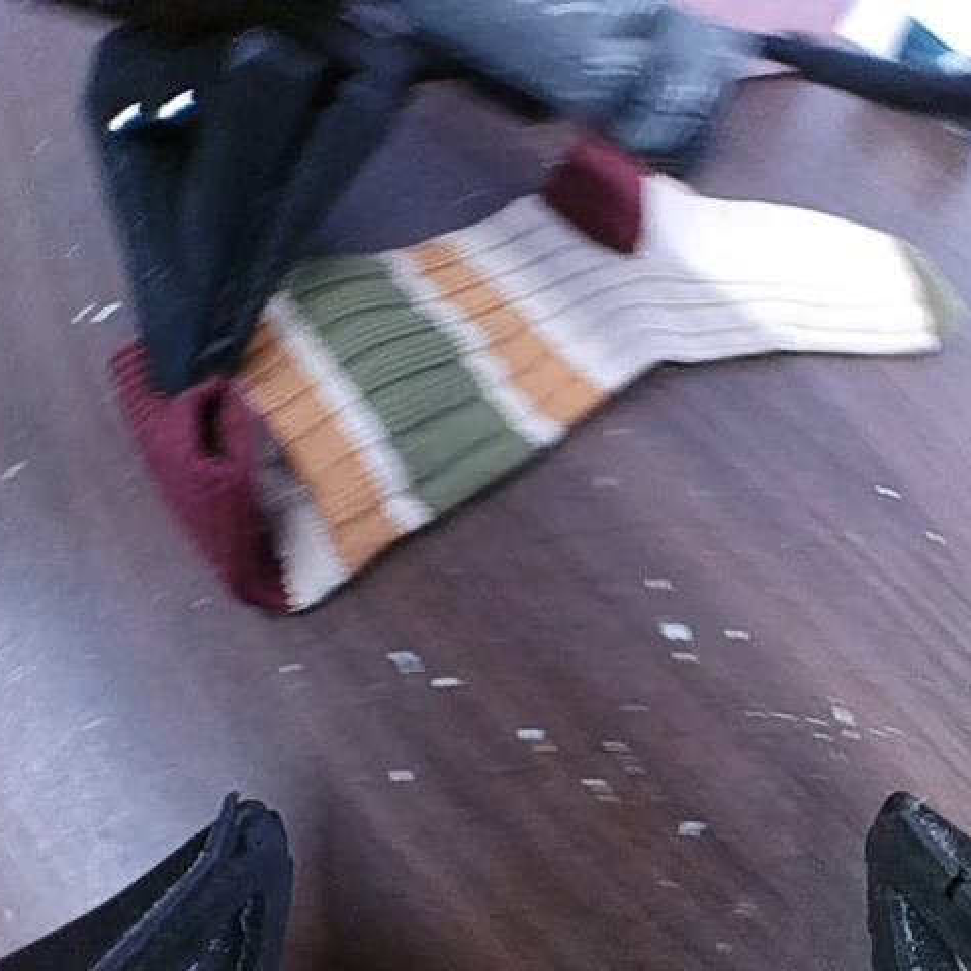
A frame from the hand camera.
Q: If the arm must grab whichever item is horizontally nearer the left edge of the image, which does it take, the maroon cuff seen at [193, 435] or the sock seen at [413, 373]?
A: the maroon cuff
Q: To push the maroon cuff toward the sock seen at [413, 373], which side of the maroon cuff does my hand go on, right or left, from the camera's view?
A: left
